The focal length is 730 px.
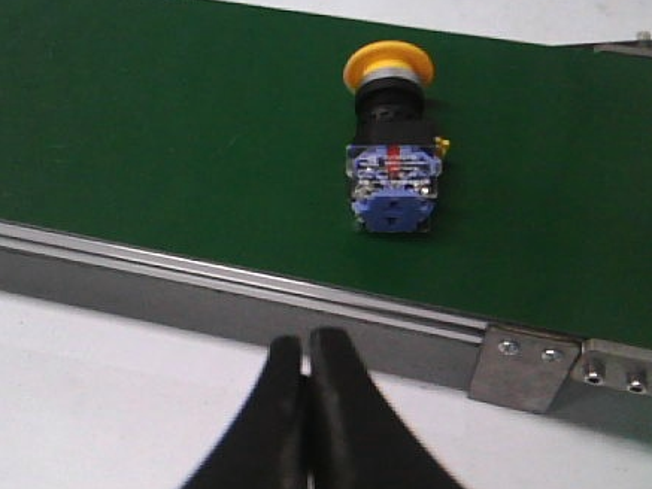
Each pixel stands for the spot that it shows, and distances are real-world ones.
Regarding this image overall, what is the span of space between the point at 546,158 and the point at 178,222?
157mm

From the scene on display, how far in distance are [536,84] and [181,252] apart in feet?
0.576

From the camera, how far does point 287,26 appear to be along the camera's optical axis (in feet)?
1.167

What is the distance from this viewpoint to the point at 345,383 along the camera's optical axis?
0.095 metres

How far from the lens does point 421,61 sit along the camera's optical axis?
0.303m

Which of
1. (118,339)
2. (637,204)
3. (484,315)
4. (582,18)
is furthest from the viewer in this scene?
(582,18)

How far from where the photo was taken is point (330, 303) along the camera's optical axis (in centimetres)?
29.0

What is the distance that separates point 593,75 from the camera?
0.335 m

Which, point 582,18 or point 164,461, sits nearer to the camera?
point 164,461

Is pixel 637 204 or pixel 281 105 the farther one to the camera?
pixel 281 105

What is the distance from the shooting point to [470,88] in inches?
13.09

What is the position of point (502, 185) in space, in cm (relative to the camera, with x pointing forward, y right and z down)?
(30.5, 7.3, -2.4)

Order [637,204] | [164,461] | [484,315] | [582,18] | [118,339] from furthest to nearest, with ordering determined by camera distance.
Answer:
[582,18], [118,339], [164,461], [637,204], [484,315]

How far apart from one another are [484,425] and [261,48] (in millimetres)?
200

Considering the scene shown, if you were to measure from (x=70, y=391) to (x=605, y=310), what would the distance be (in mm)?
229

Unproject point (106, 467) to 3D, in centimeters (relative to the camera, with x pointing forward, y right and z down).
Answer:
(31.9, -9.3, 9.4)

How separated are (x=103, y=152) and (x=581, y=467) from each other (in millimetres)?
242

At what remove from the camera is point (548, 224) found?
0.969 ft

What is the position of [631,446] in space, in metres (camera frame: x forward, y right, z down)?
(0.321, 0.128, 0.084)

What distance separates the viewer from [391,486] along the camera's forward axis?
0.241ft

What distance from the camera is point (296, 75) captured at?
1.112 feet

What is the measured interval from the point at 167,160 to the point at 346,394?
24.0cm
